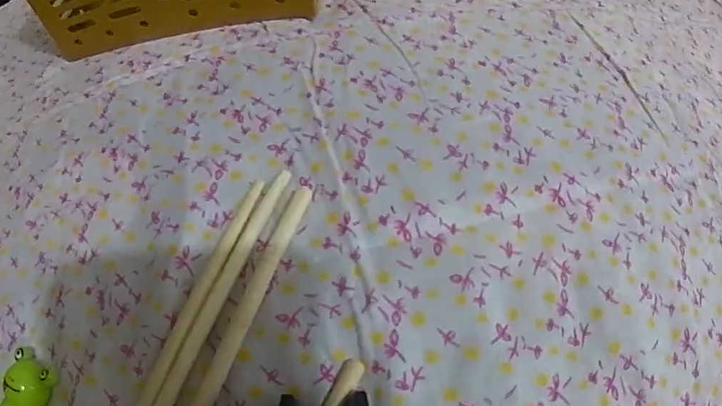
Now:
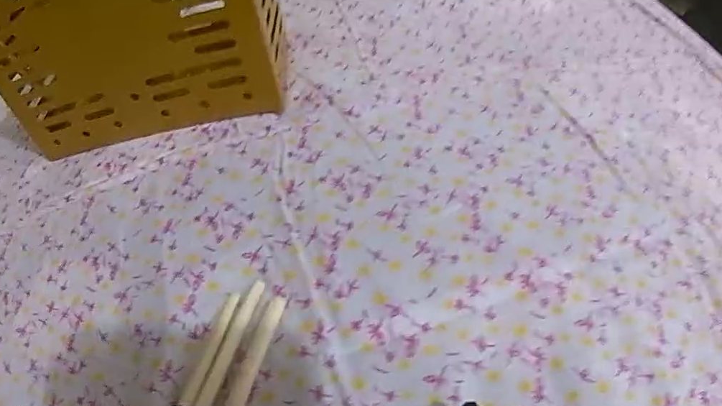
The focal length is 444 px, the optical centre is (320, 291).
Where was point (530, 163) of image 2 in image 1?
[563, 87]
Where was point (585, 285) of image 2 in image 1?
[613, 208]
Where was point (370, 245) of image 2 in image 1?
[400, 144]
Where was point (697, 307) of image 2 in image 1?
[718, 251]
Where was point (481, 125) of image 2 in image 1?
[516, 47]
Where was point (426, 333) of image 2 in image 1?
[453, 233]
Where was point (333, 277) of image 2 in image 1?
[362, 171]
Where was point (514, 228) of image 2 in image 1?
[544, 143]
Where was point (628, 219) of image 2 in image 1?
[656, 154]
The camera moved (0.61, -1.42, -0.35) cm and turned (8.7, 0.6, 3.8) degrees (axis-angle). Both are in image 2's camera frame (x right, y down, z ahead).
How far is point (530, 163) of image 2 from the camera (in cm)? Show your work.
In image 1: (563, 87)
Lens distortion: too large to triangulate
Depth by eye ~ 17.2 cm
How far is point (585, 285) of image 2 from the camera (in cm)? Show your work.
In image 1: (613, 208)
Lens distortion: too large to triangulate
Depth by eye ~ 14.2 cm
